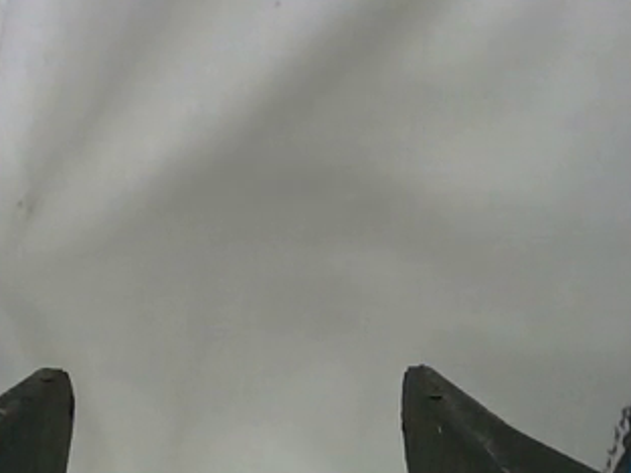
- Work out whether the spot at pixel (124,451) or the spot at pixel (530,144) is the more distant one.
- The spot at pixel (124,451).
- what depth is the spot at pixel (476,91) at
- 203 millimetres.
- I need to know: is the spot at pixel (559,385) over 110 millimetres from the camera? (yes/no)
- Yes.
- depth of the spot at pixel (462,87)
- 205 millimetres.
